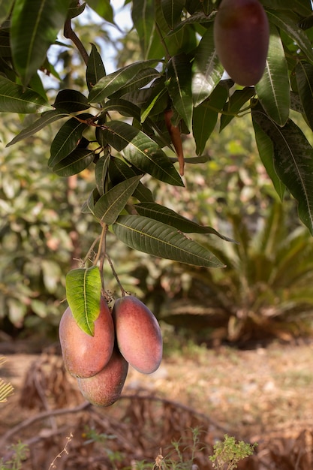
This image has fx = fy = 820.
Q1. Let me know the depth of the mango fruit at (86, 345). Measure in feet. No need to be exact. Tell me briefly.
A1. It's about 4 feet away.

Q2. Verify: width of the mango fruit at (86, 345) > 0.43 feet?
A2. No

